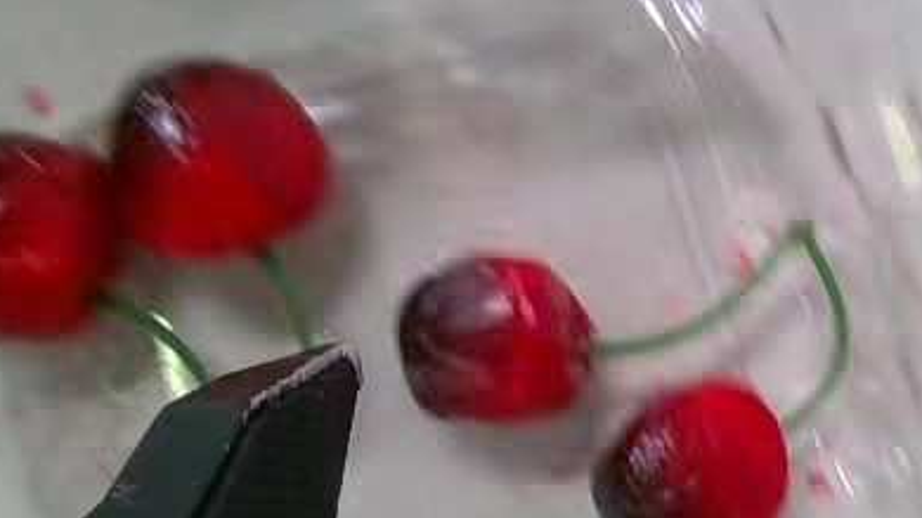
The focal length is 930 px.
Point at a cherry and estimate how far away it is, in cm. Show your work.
Location: (497, 337)
Opposite edges: (400, 338), (592, 338)
Size in pixels = 592 − 400 = 192 px
Actual size ≈ 3.1 cm
Depth = focal length × actual size ÷ size in pixels = 930 × 3.1 ÷ 192 = 15.0 cm
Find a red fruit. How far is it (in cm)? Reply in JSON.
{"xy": [8, 237], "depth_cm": 13.7}
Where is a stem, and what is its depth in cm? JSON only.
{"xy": [119, 306], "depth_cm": 15.1}
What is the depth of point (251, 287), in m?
0.153
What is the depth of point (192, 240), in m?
0.143
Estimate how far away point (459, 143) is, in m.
0.158
